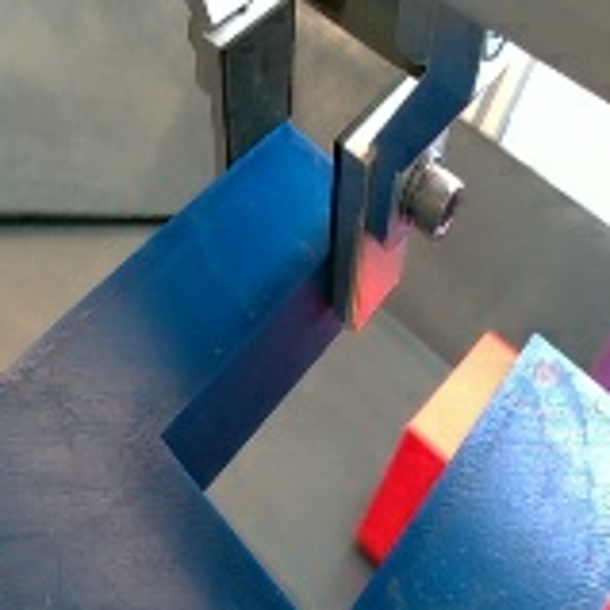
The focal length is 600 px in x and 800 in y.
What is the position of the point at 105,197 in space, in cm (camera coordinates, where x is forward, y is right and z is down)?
(38.7, -13.0, -5.2)

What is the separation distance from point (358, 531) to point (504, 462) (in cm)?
12.5

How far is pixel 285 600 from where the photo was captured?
0.138 m

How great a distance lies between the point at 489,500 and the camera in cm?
15.4

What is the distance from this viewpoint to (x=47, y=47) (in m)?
0.369

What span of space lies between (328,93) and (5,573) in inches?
20.34

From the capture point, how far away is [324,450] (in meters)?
0.326

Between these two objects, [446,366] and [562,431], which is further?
[446,366]

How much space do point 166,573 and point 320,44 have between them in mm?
532

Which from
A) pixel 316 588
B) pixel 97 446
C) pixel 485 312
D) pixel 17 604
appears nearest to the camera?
pixel 17 604

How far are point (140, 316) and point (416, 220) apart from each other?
83mm

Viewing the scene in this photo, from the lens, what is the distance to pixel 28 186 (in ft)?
1.095

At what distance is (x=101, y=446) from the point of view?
6.02 inches

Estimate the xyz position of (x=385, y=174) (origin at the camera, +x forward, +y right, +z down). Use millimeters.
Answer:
(165, 22, -26)

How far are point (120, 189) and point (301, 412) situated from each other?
17.1cm

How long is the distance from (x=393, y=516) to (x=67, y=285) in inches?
7.39

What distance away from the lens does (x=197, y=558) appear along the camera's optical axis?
0.462 feet

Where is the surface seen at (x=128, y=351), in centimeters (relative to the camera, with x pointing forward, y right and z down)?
(16.8, -5.0, 1.0)

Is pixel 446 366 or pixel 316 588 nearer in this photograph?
pixel 316 588

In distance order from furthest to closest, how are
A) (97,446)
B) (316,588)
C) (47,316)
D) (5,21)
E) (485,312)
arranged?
(485,312) → (5,21) → (47,316) → (316,588) → (97,446)

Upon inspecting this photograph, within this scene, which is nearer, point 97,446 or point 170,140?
point 97,446

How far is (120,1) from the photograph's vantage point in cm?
44.4

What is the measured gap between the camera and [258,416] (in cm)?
19.6
